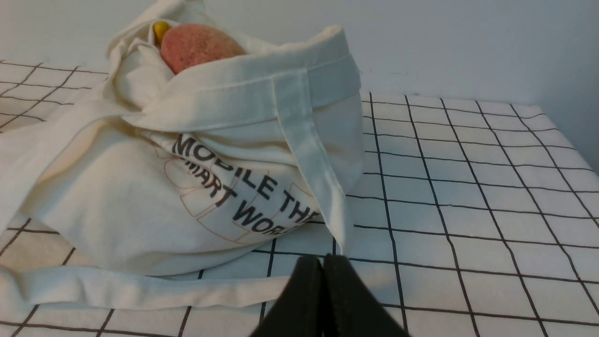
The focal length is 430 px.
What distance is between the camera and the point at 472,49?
0.498 meters

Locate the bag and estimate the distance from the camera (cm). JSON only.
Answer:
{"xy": [140, 197], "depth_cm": 23.3}

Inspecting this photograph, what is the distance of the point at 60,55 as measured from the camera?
21.78 inches

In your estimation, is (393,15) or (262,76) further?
(393,15)

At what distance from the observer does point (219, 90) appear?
8.95 inches

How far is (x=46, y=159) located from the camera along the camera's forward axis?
0.751 feet

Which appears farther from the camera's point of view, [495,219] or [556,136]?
[556,136]

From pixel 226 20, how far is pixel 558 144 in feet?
1.299

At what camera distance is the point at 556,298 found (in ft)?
0.939

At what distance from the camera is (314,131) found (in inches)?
9.60

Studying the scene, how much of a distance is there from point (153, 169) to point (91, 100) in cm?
5.9

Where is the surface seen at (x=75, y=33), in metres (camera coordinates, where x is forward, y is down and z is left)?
(0.536, -0.165, 0.275)

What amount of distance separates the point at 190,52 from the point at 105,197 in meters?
0.105

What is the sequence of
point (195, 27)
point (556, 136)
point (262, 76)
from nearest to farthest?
point (262, 76)
point (195, 27)
point (556, 136)

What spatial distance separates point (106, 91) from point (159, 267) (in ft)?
0.364

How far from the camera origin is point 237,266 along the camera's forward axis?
29.3cm

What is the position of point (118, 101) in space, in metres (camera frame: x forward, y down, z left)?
(0.264, -0.041, 0.110)

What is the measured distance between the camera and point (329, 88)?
0.818 ft
